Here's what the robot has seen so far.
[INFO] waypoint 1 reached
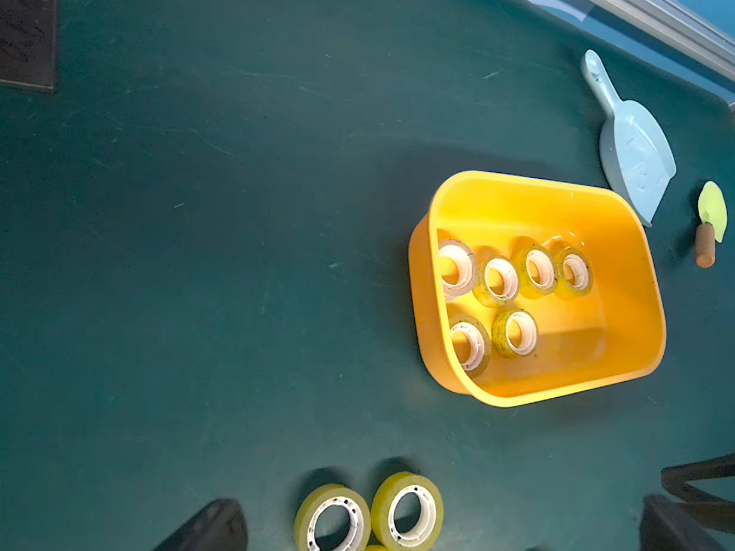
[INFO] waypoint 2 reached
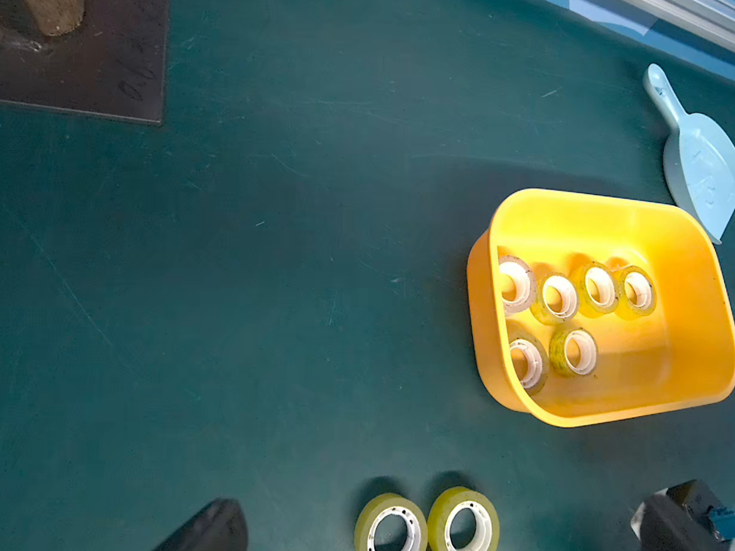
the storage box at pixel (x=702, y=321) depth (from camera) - 0.320 meters
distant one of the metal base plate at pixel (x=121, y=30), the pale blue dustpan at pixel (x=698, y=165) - The pale blue dustpan
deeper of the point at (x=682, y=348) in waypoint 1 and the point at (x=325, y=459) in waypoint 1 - The point at (x=682, y=348) in waypoint 1
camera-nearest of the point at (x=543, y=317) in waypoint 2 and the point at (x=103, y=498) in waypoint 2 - The point at (x=103, y=498) in waypoint 2
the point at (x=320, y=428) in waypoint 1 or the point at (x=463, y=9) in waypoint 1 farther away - The point at (x=463, y=9) in waypoint 1
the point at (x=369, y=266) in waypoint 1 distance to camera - 0.317 meters
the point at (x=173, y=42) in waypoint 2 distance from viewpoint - 0.318 meters
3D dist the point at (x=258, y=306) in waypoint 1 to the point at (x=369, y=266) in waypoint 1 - 0.083 meters
